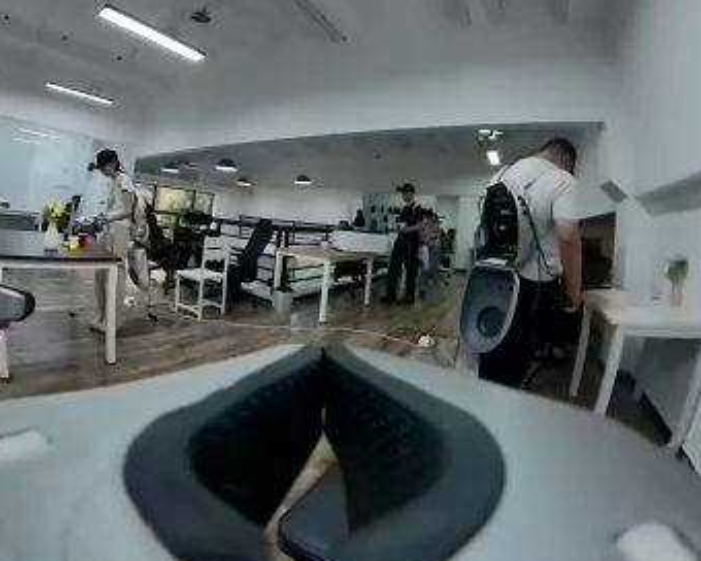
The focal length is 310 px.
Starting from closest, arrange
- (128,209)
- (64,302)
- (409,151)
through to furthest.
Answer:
(128,209) → (64,302) → (409,151)

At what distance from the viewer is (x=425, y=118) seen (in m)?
2.86

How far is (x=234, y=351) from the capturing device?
8.529ft

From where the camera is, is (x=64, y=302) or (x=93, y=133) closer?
(x=64, y=302)

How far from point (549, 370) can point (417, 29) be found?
365.8 cm

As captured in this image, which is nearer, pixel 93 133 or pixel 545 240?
pixel 545 240

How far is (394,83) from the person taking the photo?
2.95m

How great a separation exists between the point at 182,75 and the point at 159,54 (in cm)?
85.4

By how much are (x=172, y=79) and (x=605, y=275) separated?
23.746 ft

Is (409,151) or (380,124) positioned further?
(409,151)

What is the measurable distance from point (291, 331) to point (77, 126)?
229.65 inches

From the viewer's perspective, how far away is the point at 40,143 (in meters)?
3.88

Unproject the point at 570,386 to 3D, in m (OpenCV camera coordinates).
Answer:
(1.689, 0.902, 2.244)

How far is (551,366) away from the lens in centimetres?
248.7

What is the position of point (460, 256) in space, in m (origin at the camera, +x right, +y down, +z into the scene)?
(2.019, -0.381, 5.636)

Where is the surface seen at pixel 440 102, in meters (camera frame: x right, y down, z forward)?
(0.955, -1.757, 2.757)

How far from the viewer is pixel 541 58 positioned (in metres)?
2.21

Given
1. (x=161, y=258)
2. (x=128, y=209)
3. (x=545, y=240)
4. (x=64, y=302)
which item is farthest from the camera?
(x=161, y=258)

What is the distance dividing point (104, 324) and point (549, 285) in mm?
3301

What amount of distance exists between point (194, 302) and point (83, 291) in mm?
1387

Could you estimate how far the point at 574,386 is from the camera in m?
2.14

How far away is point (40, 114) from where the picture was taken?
3.68 metres

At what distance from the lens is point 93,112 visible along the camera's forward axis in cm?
437.2
